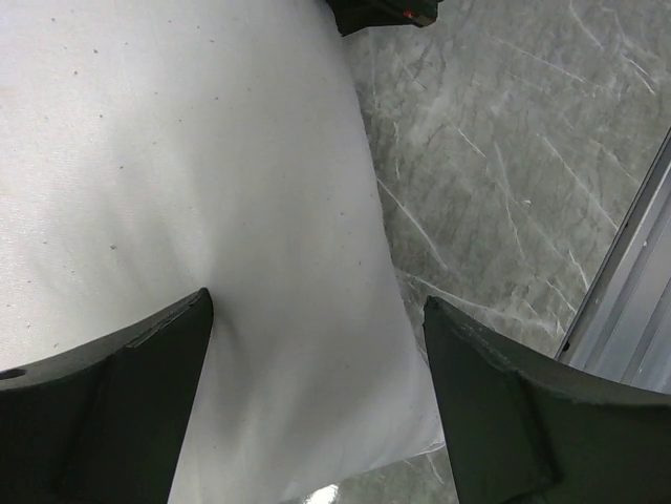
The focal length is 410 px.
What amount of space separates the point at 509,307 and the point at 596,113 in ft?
0.569

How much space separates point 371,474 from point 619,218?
10.69 inches

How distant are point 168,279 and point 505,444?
4.99 inches

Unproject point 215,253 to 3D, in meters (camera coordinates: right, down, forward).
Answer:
(-0.046, 0.000, 0.158)

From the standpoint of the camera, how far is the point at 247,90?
0.162 meters

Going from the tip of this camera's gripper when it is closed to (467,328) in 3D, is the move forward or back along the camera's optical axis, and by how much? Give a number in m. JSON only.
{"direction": "back", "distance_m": 0.040}

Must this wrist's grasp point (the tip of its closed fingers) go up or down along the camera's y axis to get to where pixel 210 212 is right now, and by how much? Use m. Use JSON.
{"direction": "up", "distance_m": 0.034}

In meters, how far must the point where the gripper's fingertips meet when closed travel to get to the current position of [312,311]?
0.021

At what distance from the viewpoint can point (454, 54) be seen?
1.076 ft

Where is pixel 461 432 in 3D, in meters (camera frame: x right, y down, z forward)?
(0.034, 0.047, 0.108)

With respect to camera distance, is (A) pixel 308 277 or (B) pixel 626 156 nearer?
(A) pixel 308 277

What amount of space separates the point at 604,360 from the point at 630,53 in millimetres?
250

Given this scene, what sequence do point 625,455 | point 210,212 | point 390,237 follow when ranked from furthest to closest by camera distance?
1. point 390,237
2. point 210,212
3. point 625,455

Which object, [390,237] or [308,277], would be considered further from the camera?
[390,237]

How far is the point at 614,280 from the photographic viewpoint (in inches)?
12.32

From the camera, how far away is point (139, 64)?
0.507ft

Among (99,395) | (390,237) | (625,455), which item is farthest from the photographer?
(390,237)

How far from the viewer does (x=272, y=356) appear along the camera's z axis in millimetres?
166

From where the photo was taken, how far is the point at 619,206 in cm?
32.0

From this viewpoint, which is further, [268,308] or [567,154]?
[567,154]

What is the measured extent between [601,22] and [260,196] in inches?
13.73

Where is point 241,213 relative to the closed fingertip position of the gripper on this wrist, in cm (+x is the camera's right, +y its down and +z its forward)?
(-3.0, -3.4, 1.1)

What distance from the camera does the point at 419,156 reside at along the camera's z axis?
0.318m

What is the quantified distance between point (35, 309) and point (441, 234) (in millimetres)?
254

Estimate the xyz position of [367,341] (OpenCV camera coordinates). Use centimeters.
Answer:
(1.5, 3.8, 17.9)

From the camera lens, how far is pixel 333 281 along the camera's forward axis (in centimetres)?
17.2

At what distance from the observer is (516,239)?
31.4cm
